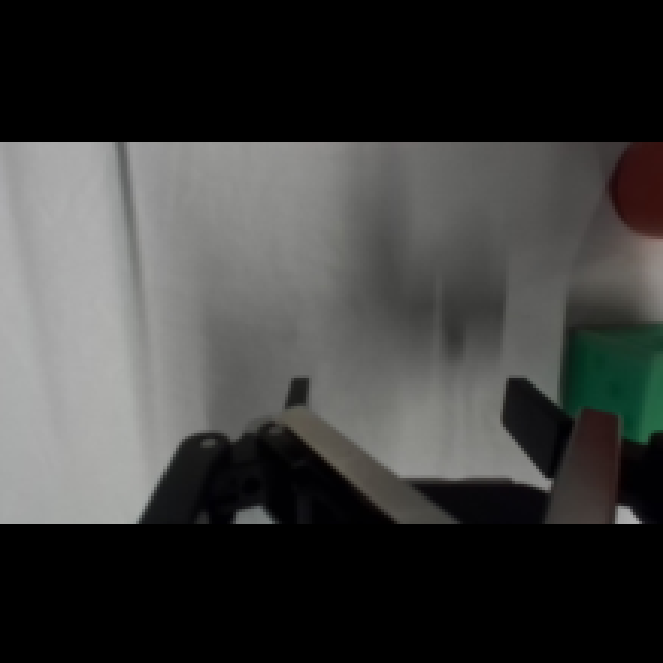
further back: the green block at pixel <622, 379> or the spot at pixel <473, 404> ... the spot at pixel <473, 404>
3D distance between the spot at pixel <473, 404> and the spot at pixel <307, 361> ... 3.8 inches
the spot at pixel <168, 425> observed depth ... 8.2 inches
